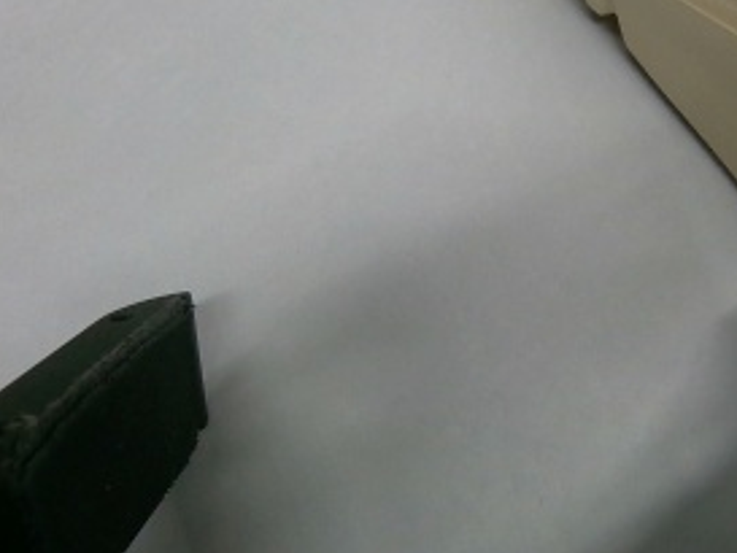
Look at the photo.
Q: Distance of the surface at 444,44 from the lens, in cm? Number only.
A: 13.5
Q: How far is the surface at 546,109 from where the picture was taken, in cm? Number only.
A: 12.4
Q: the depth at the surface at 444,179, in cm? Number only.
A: 11.9
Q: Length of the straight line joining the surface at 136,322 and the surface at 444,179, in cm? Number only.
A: 6.6
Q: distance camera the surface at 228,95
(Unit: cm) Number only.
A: 13.5
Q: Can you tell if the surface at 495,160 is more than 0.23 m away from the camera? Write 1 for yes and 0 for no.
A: 0
